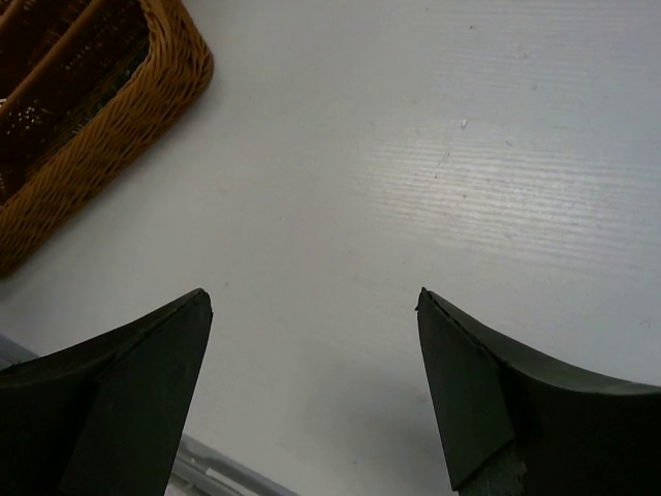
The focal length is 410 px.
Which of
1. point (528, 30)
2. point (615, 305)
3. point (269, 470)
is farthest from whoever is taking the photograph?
point (269, 470)

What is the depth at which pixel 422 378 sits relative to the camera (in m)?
0.267

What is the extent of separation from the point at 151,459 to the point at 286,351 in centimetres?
21.1

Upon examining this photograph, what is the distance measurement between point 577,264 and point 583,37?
139 millimetres

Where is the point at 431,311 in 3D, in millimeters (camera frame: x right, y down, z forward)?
(32, 18, 129)

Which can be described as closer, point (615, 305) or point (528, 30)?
point (615, 305)

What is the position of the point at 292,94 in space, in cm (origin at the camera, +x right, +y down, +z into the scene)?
(-3.1, -12.9, 32.7)

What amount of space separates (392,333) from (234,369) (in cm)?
13.6

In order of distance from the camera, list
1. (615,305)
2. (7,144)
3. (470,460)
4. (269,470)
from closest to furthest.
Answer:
(470,460) < (615,305) < (269,470) < (7,144)

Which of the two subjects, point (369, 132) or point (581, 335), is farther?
point (369, 132)

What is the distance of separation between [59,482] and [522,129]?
27.8 centimetres

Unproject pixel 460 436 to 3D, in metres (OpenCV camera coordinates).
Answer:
(0.032, 0.046, 0.101)

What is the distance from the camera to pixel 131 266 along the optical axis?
38.3cm

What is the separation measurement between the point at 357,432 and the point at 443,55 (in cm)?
27.0

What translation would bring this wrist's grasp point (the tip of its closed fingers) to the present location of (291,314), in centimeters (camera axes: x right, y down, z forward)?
(-2.4, 3.0, 16.1)

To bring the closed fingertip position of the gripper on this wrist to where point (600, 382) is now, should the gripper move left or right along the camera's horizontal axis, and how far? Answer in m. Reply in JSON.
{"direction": "right", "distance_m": 0.053}

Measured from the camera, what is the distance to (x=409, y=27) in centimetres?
29.1

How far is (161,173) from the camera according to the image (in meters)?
0.378

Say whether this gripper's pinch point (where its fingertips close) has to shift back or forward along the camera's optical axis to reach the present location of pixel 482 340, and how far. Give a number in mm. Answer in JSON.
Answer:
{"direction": "back", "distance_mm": 53}

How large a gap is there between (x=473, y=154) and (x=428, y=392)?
0.159 m

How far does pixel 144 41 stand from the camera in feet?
1.261

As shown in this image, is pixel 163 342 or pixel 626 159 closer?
pixel 163 342

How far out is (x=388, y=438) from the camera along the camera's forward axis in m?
0.273

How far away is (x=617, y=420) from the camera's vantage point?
0.158 ft

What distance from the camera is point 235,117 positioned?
34.8cm

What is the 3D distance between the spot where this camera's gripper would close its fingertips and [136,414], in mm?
71

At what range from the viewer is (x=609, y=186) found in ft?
0.765
